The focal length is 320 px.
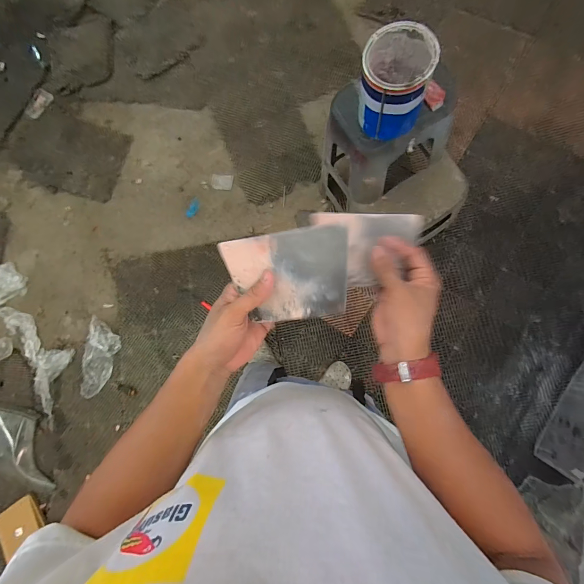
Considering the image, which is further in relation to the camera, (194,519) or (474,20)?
(474,20)

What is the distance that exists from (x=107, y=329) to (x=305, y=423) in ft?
5.176

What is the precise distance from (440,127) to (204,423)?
1158 mm

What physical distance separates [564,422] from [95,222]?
225.1 cm

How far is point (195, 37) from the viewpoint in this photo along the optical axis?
1687mm

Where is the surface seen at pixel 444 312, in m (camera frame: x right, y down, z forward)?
(0.667, 0.092, 1.379)

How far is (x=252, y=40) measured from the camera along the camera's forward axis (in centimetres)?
167.9

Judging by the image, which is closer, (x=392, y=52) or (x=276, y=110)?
(x=392, y=52)

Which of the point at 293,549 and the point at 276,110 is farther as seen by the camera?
the point at 276,110

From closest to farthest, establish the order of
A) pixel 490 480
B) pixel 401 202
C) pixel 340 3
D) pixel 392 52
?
pixel 490 480, pixel 392 52, pixel 401 202, pixel 340 3

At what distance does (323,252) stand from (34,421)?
191.0 cm

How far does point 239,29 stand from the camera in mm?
1642

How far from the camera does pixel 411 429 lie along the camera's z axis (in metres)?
0.359

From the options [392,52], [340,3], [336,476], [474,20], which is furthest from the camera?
[340,3]

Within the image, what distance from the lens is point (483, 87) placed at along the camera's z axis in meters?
1.419

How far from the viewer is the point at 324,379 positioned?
1.381 metres

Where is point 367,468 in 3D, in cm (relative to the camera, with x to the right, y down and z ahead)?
(7.2, 16.8, 30.1)

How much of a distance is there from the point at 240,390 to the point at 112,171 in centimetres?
153.6

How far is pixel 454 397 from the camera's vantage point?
1.344 m

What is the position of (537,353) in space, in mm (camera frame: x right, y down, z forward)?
(1016, 255, 1305)

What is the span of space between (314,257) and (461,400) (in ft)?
4.251

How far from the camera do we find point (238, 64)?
1638 millimetres

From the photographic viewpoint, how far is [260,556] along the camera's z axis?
0.204 meters
